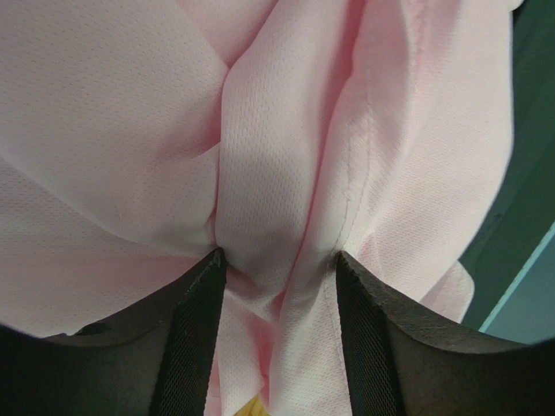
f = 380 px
(1) what is distance of point (x=516, y=122) to the camera
[centimetres] A rough figure will do.
Solution: 18 cm
(2) Point (x=509, y=279) and point (x=174, y=340): which one is nearer to the camera?
Solution: point (x=174, y=340)
(3) is point (x=300, y=77) more distant from the lens than point (x=379, y=246)
(Y/N)
Solution: N
(4) How far does the camera sit from point (x=226, y=317) in centimetres? A rough figure will do.
Solution: 16 cm
(5) Not the pixel distance, the real one: how far is point (x=174, y=340) from point (x=300, y=77) in centimetres? A rough figure will do.
Solution: 9 cm
(6) How far does point (x=121, y=195) lie from the point of view of this shot in centimetres? A rough figure will do.
Solution: 12 cm
